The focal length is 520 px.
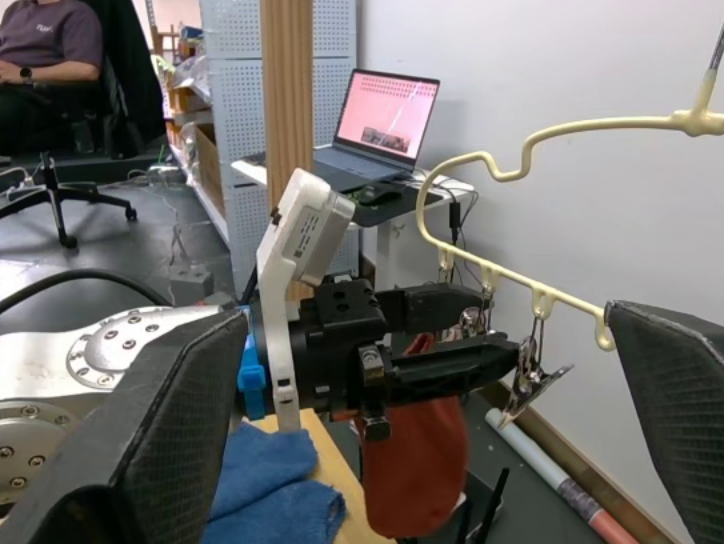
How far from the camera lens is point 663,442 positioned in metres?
0.09

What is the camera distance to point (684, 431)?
7.9 centimetres

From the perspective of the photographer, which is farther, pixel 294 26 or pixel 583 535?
pixel 583 535

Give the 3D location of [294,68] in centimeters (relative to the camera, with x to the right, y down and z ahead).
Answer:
(-6.4, -19.4, 49.6)

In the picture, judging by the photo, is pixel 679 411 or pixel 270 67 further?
pixel 270 67

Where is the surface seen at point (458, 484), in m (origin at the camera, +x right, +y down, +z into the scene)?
(0.066, 0.145, 0.353)

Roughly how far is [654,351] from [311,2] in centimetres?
48.1

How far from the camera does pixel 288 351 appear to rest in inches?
9.11

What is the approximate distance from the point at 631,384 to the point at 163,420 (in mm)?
84

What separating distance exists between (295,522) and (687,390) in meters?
0.38

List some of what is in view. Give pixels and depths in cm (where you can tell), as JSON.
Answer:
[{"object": "laptop", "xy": [386, 108], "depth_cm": 136.8}, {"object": "seated person", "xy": [40, 31]}]

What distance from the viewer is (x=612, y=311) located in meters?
0.11

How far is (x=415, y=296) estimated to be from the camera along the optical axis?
0.28m

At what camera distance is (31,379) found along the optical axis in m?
0.21

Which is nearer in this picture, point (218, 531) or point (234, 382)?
point (234, 382)

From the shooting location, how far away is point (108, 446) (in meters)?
0.06

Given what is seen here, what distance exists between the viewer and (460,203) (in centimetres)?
118.2

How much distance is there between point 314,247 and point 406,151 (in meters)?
1.13
